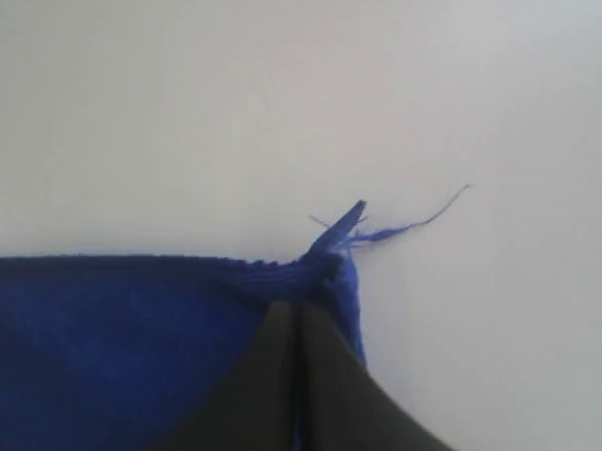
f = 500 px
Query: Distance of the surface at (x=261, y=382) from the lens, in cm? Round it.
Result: 8
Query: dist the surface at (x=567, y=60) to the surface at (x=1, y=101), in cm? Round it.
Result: 18
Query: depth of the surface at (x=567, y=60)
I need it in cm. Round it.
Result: 16
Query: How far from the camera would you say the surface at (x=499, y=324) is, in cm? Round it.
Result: 15
